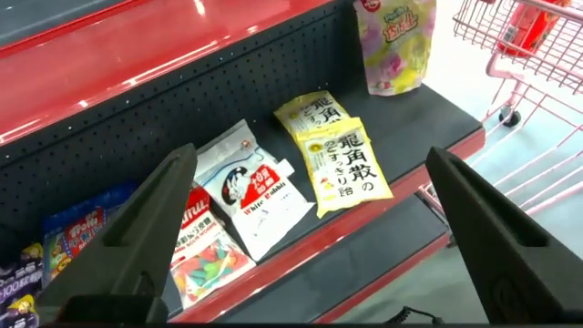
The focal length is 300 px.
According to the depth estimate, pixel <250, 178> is 0.53 m from the camera.
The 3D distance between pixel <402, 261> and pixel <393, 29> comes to 0.60 m.
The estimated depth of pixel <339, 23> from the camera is 0.60 m.
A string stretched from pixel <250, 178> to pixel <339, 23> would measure 0.36 m.
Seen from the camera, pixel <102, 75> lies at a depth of 0.16 m.
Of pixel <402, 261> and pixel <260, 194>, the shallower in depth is pixel <260, 194>.
